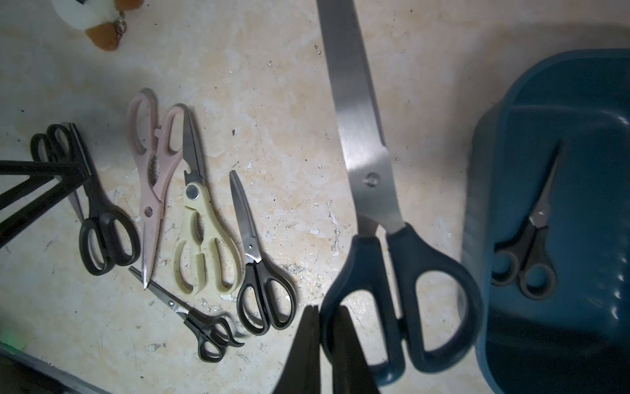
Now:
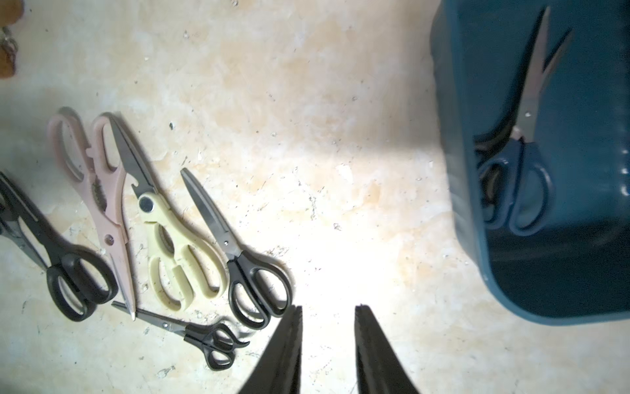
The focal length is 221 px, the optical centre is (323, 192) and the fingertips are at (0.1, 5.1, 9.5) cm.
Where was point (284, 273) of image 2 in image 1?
[293, 290]
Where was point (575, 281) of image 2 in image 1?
[561, 385]
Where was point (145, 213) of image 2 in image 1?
[188, 199]
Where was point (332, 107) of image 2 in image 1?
[376, 160]
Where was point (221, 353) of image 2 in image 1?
[214, 345]
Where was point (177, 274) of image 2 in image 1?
[198, 261]
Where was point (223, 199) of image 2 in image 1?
[258, 207]
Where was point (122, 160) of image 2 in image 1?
[183, 147]
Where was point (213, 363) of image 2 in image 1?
[203, 353]
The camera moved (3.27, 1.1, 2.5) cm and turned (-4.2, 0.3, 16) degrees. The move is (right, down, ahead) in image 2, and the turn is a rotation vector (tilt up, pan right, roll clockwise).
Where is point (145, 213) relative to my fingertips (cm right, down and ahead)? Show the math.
In image 1: (188, 199)
Lens distortion: small
With the camera's turn undone = (188, 199) rotated by (4.2, -0.3, -16) degrees = (192, 220)
Shift in x = 192 - 145 = 47 px
Pixels from centre = 192 - 323 = -131 px
Depth = (focal length * move right - pixels from centre * move ahead) / shift = (221 * 3.27 - (-131) * 2.5) / 47 = (722.67 - (-327.5)) / 47 = 1050.17 / 47 = 22.3 cm
Right of the camera ~ -18.1 cm
Down from the camera ~ 2.0 cm
Offset = (right, down, depth) - fingertips = (-18.1, 2.0, 22.3) - (0.1, 5.1, 9.5) = (-18.2, -3.1, 12.8) cm
Between the fingers? no
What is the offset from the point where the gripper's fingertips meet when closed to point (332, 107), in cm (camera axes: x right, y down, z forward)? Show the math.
In image 1: (376, 160)
Lens distortion: small
With the camera's turn undone = (376, 160) rotated by (4.2, -0.3, -16) degrees = (362, 130)
Shift in x = 362 - 332 = 30 px
Pixels from centre = 362 - 323 = 39 px
Depth = (focal length * move right - pixels from centre * move ahead) / shift = (221 * 3.27 - 39 * 2.5) / 30 = (722.67 - 97.5) / 30 = 625.17 / 30 = 20.8 cm
Right of the camera ~ 0.9 cm
Down from the camera ~ -7.5 cm
Offset = (right, down, depth) - fingertips = (0.9, -7.5, 20.8) - (0.1, 5.1, 9.5) = (0.8, -12.6, 11.3) cm
Between the fingers? no
